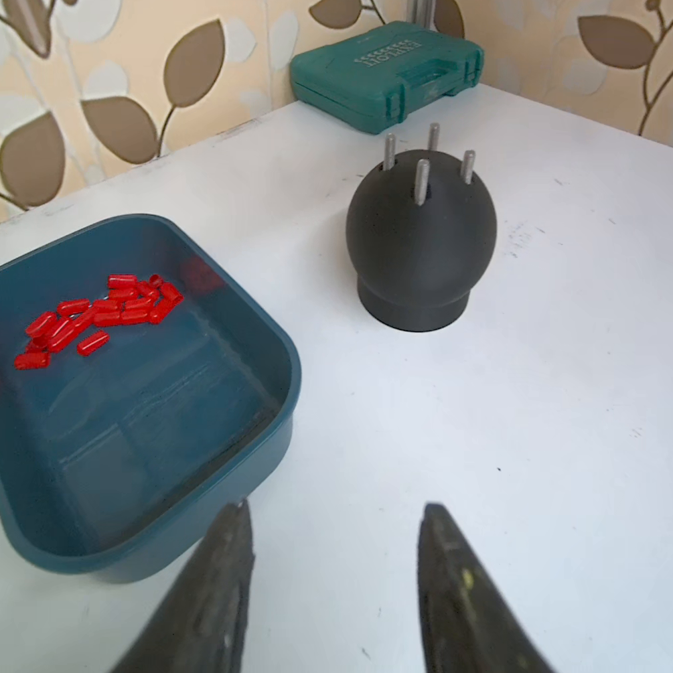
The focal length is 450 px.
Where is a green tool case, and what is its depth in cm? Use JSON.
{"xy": [373, 77], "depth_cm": 60.2}
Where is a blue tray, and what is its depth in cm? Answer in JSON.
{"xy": [141, 434], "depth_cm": 30.9}
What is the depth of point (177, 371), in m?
0.344
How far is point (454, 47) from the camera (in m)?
0.679
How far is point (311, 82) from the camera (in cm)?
64.6
